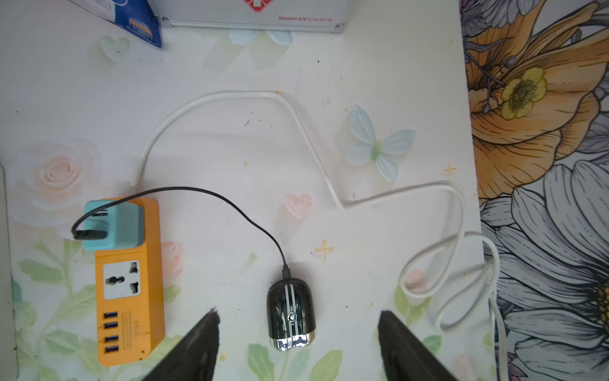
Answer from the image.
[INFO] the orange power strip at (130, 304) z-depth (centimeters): 22.2
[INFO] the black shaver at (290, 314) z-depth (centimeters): 24.5
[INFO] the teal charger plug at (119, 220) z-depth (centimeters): 18.8
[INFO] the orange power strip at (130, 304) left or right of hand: left
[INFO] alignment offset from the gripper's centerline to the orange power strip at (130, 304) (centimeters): left 17.8; down 10.3
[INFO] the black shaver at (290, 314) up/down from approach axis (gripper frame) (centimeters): down 13.1
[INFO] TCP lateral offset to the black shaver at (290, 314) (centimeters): left 1.1
